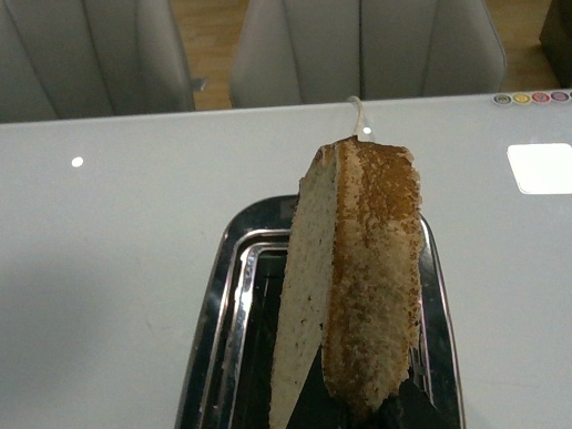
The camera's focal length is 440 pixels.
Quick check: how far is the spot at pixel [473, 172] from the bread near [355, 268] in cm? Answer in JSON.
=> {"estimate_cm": 56.1}
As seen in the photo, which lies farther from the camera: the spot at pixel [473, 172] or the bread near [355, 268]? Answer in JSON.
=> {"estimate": "spot at pixel [473, 172]"}
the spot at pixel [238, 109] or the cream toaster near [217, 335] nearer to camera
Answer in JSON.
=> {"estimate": "cream toaster near [217, 335]"}
